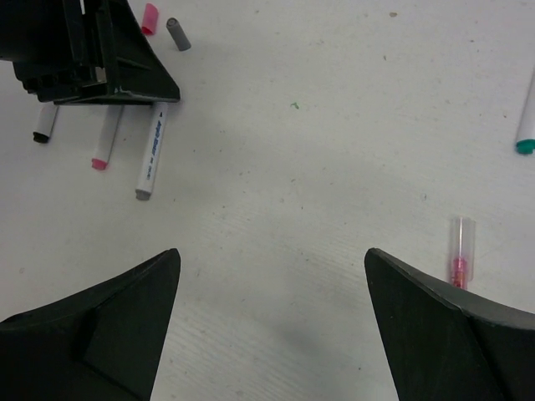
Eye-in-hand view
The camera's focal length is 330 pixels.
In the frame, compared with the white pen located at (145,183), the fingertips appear lower.
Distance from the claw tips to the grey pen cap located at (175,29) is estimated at 247 millimetres.
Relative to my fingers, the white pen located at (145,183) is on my left.
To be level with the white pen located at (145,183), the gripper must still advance 114 millimetres.
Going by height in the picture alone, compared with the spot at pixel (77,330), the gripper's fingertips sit higher.
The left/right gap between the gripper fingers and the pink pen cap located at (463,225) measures 140 millimetres right.
